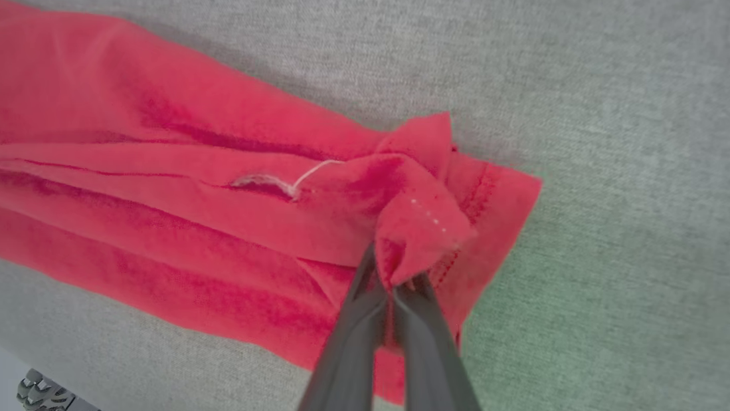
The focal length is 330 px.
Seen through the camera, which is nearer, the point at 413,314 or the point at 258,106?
the point at 413,314

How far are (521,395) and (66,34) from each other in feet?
0.754

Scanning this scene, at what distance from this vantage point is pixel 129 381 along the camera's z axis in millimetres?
183

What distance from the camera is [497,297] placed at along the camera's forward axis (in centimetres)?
11.5

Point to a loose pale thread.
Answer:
[303, 179]

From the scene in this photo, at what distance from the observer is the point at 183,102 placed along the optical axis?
0.382ft

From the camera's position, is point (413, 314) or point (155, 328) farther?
point (155, 328)

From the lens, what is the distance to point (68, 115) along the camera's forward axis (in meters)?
0.145

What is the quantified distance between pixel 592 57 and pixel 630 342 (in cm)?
9.7

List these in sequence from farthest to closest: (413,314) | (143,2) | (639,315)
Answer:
(143,2), (639,315), (413,314)

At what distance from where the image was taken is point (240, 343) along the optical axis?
15.3 cm

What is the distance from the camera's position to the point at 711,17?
9.1 cm

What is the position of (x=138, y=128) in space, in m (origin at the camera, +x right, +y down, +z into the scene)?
(-0.086, -0.029, 0.125)

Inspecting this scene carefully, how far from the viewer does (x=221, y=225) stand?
0.123m

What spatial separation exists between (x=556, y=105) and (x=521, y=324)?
7.7 cm

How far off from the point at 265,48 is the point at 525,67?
98mm

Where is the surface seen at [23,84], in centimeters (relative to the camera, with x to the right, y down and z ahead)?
(-16.1, -5.7, 15.0)

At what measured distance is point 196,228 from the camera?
13.2 cm
